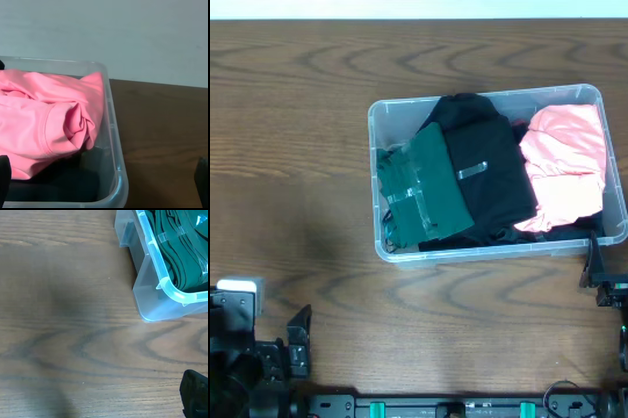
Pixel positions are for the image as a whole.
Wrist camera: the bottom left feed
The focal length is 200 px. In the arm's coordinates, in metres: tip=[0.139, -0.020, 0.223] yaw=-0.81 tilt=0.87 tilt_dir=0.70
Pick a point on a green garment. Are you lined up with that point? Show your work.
Green garment: at (196, 240)
Spot straight below the gripper: (66, 393)
Error right in the image ≈ 0.171 m
Error up in the image ≈ 0.194 m
Image right, in the arm's axes = (cos(yaw), sin(yaw)) = (cos(-0.81), sin(-0.81)) = (0.689, -0.724)
Image up, in the arm's axes = (-sin(yaw), cos(yaw)) = (0.724, 0.689)
Move = error right * image right + error up * image up = 0.171 * (0.689, -0.724) + 0.194 * (0.724, 0.689) = (0.258, 0.010) m
Goal = tip + move = (0.139, -0.020) + (0.258, 0.010) = (0.397, -0.010) m
Length of the move = sqrt(0.258^2 + 0.010^2) = 0.258 m
Lined up (within 0.02 m)? 0.258 >= 0.02, so no
